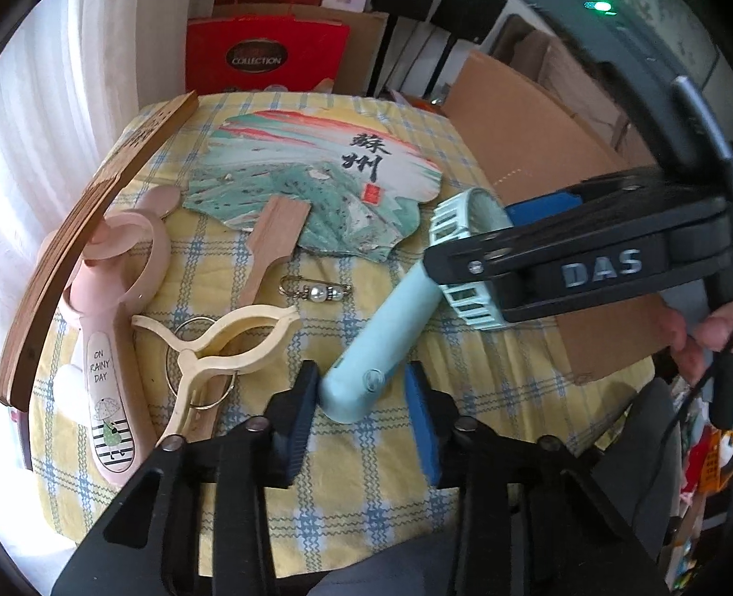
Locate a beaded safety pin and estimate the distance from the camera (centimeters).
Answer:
(317, 291), 14.7 centimeters

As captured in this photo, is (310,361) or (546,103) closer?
(310,361)

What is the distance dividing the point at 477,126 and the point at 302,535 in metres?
0.384

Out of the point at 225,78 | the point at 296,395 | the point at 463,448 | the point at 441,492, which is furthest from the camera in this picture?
the point at 225,78

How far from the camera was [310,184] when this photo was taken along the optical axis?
0.582 ft

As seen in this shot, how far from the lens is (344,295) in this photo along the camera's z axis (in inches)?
6.04

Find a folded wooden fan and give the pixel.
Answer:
(82, 227)

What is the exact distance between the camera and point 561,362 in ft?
0.579

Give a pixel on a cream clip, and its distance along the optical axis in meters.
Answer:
[213,340], 0.106 meters

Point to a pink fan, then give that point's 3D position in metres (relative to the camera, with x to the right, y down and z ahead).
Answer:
(114,312), at (-0.118, 0.007, 0.098)

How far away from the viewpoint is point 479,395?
0.470 feet

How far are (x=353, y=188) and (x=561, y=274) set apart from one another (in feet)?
0.476

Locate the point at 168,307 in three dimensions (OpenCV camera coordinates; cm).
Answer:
(-10.0, 0.5, 12.3)

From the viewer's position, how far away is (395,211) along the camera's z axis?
0.184m

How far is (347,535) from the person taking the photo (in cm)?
9.4

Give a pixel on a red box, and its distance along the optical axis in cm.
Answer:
[265,53], 36.5 cm

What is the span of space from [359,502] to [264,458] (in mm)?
64

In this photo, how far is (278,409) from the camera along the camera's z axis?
0.279 feet

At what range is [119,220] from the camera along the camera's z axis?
126mm

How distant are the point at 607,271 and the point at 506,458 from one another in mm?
60

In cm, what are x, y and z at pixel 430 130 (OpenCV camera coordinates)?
(7.5, -19.4, 29.2)

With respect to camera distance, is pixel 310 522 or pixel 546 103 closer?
pixel 310 522

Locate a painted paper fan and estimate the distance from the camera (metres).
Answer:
(326,190), 0.178 metres
